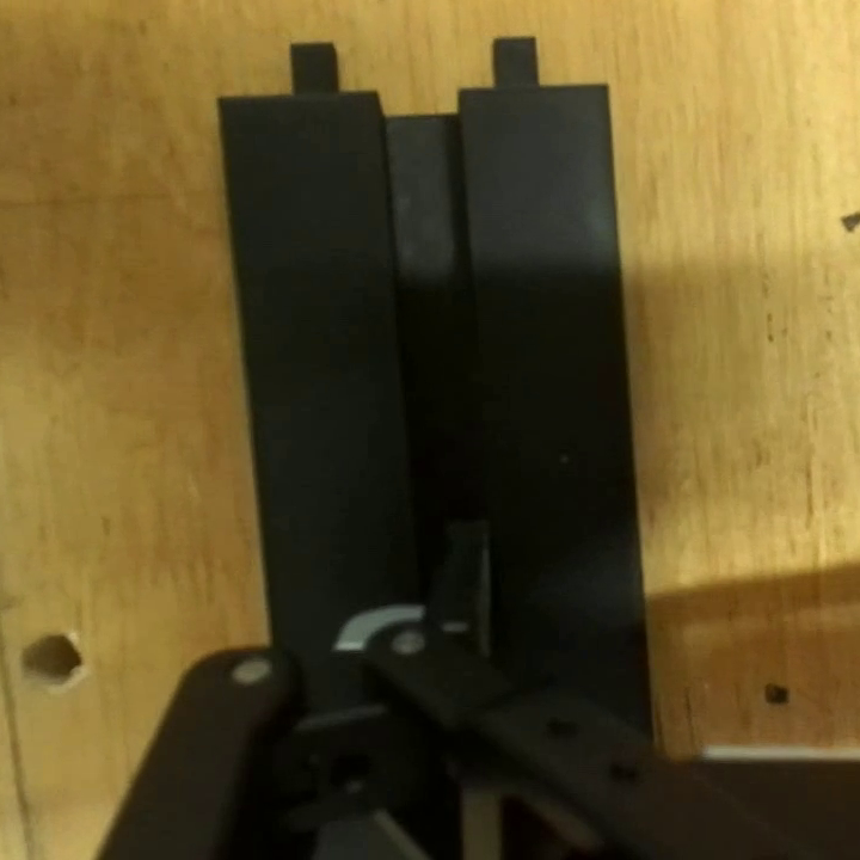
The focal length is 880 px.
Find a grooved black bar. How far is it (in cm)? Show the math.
Location: (566, 613)
Edges: (484, 415), (628, 406)
Size in pixels = √((628 − 484)² + (415 − 406)²) = 144 px
Physical size ≈ 2.5 cm
Distance from the camera = focal length × physical size ÷ size in pixels = 880 × 2.5 ÷ 144 = 15.3 cm
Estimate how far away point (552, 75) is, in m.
0.16
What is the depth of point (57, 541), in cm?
15.4
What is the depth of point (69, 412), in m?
0.15
